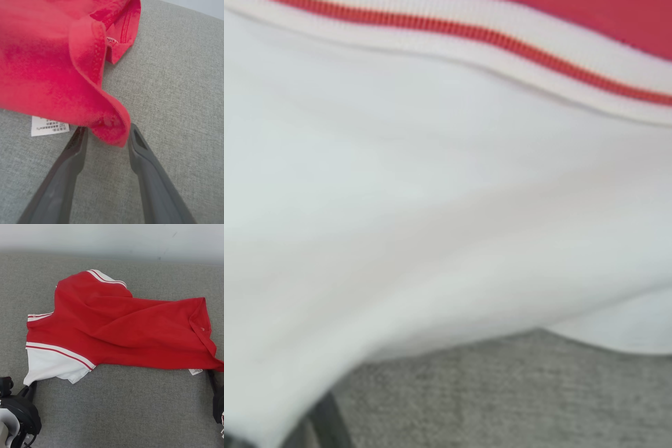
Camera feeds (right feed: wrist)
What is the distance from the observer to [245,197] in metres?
0.108

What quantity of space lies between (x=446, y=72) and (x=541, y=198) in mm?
29

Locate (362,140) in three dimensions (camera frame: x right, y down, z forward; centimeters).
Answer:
(-1.5, -1.4, 12.0)

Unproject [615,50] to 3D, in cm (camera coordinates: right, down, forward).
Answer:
(3.0, -3.2, 14.3)

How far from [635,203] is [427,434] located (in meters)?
0.050

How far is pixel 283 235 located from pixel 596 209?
0.165 feet

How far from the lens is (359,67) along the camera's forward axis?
125 mm

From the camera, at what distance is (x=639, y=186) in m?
0.126

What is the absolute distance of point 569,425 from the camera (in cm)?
11.3

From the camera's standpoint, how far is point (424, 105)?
128 millimetres

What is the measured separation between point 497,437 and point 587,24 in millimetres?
81

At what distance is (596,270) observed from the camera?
0.113 m

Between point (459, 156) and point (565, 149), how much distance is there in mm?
20

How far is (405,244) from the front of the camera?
4.32 inches

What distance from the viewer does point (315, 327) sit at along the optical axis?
0.309 feet

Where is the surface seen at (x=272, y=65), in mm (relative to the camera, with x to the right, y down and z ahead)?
(-30, -28, 119)

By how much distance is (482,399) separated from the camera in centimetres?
10.9
